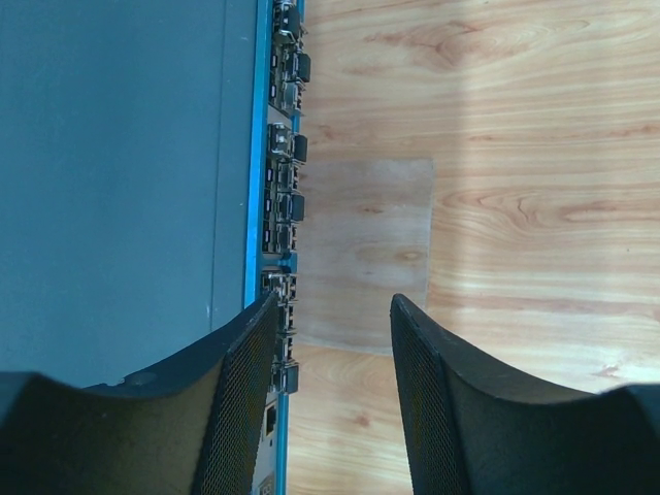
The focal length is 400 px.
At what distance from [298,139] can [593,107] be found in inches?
14.23

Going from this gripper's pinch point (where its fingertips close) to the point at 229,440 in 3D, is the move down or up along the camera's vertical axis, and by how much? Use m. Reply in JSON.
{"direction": "down", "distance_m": 0.020}

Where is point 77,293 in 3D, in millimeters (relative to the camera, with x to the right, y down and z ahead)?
(-131, 22, 201)

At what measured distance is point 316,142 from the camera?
19.81 inches

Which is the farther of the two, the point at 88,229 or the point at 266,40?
the point at 88,229

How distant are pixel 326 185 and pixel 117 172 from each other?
309mm

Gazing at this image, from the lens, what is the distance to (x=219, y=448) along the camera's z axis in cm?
7.7

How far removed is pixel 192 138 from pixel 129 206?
47 millimetres

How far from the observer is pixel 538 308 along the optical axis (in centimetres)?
41.5

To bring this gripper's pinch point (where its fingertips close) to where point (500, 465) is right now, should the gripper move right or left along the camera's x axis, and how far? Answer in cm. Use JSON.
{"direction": "right", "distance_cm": 2.5}

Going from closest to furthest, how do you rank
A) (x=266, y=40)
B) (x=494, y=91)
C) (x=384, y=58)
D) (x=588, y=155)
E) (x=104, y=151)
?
(x=266, y=40) → (x=104, y=151) → (x=588, y=155) → (x=494, y=91) → (x=384, y=58)

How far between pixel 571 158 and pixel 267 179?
1.176 ft

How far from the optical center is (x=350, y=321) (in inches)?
18.55

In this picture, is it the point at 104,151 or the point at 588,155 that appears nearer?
the point at 104,151

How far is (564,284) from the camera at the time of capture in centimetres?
40.8

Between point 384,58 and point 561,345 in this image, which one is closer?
point 561,345

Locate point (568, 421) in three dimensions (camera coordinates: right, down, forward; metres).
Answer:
(0.025, 0.019, 0.043)

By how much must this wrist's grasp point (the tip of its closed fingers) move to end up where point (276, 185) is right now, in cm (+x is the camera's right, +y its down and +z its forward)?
(-2.7, -5.1, 4.0)

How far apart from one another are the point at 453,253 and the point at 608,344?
17.5cm

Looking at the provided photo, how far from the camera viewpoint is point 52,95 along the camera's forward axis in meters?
0.211

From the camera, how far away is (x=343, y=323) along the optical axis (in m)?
0.473

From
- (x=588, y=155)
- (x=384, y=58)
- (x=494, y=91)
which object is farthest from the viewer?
(x=384, y=58)

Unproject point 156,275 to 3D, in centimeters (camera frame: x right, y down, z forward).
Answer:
(-8.4, 1.2, 18.5)

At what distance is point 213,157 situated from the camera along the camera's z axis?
0.579 feet

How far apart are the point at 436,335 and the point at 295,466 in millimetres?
477

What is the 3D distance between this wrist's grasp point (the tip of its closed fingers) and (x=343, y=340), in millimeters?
335

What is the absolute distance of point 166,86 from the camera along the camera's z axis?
18.6 cm
